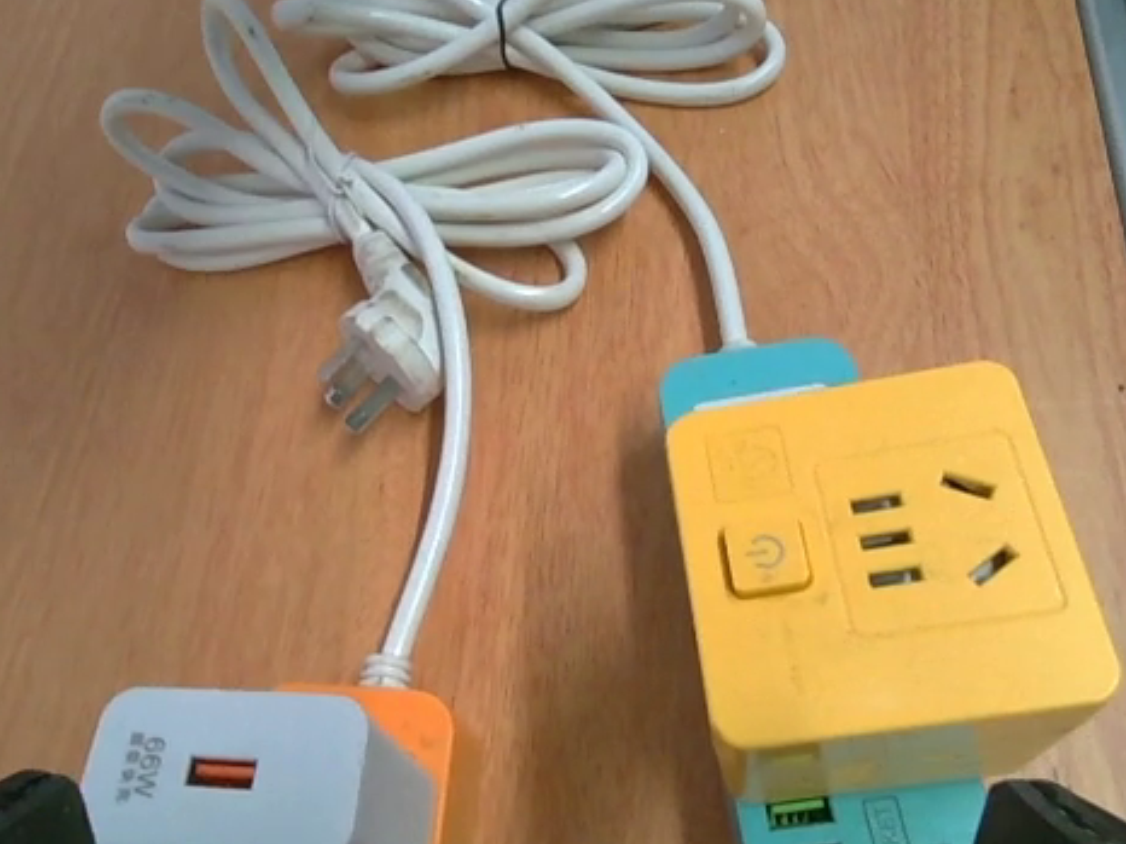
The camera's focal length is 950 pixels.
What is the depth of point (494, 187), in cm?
30.3
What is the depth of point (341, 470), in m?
0.279
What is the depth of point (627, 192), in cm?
28.5
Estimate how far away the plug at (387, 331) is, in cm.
27.4
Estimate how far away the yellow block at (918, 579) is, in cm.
14.2
